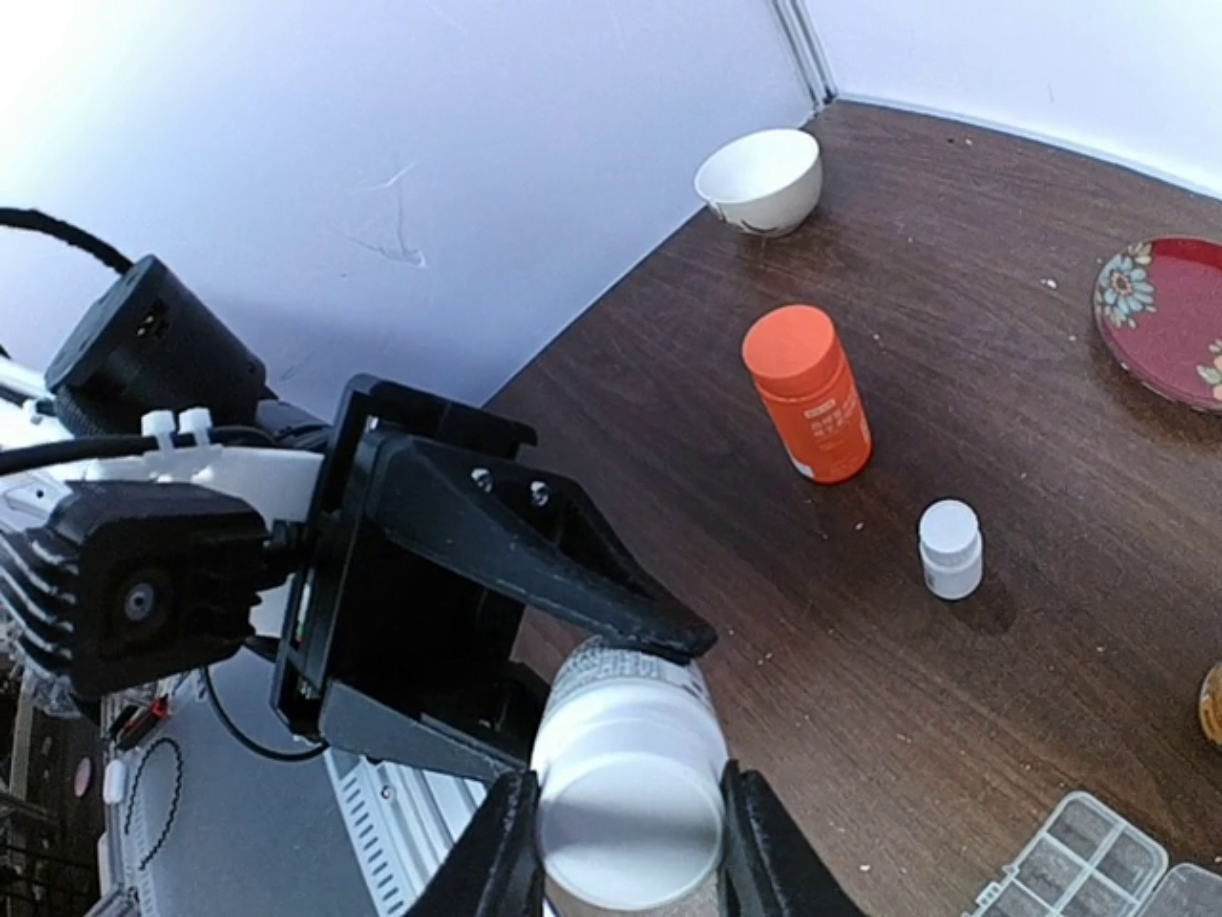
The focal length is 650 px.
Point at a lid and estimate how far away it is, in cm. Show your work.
Position in the image: (791, 348)
Endpoints: (750, 373), (835, 330)
Size in pixels = sqrt((835 - 750)**2 + (373 - 330)**2) = 95 px
True size ~ 5.1 cm
Depth = focal length * true size / size in pixels = 650 * 5.1 / 95 = 34.9 cm
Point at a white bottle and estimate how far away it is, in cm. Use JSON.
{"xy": [631, 746], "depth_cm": 8.4}
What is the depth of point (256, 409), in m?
0.191
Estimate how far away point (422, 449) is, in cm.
14.1
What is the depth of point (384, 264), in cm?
56.5
